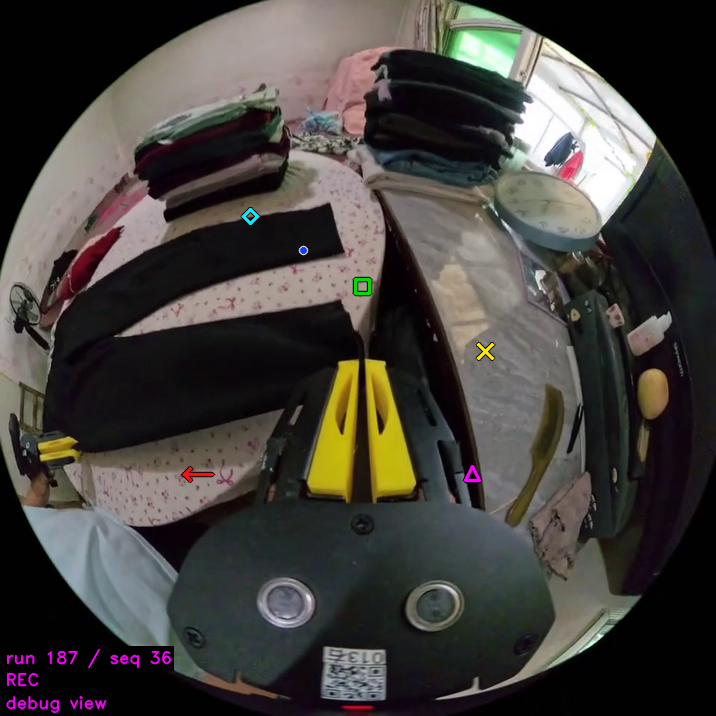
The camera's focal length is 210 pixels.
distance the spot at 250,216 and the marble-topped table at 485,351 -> Around 20.7 inches.
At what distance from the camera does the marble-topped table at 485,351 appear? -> Around 10.4 inches.
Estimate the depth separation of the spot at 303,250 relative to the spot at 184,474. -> Around 4.8 inches.
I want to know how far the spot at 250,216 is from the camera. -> Around 14.1 inches.
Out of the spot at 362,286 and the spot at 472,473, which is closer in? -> The spot at 472,473.
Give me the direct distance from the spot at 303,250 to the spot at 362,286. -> Around 4.8 inches.
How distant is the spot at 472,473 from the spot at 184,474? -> Around 14.8 inches.
